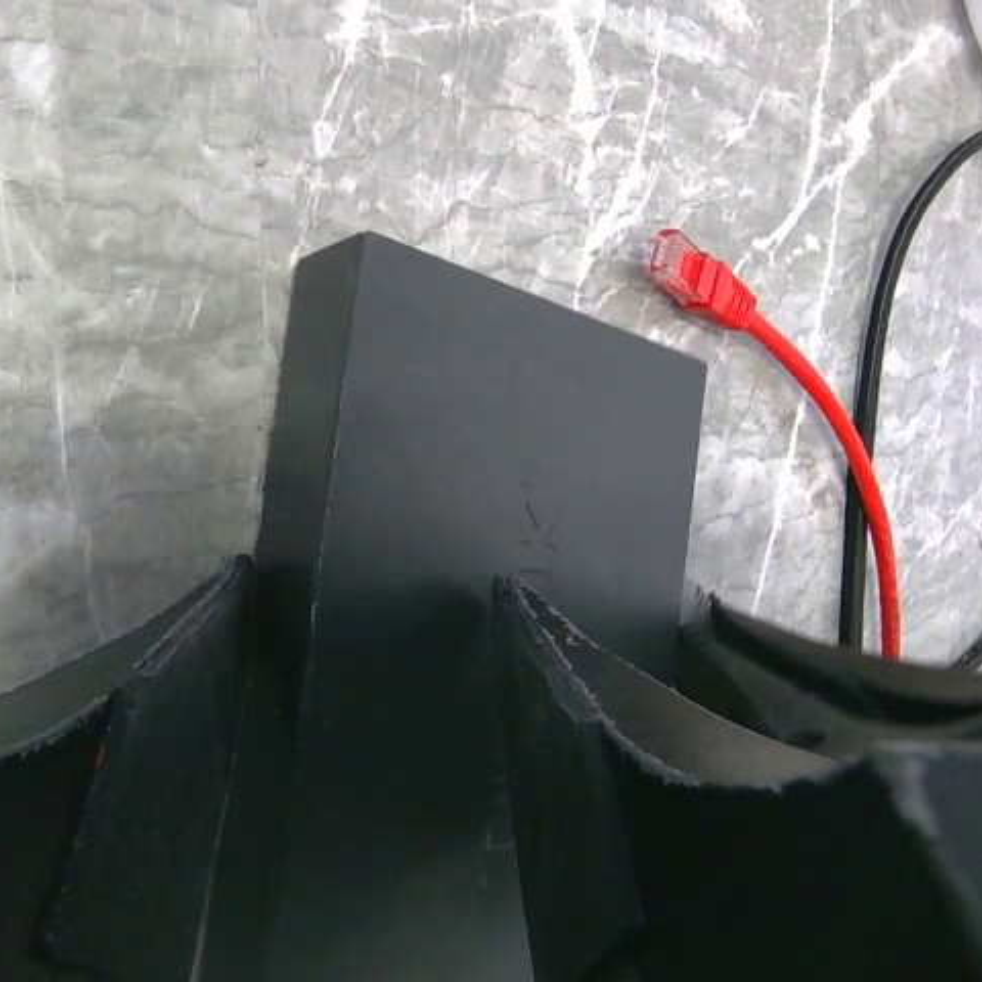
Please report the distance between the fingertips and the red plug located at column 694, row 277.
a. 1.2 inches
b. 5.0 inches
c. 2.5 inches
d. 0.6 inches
b. 5.0 inches
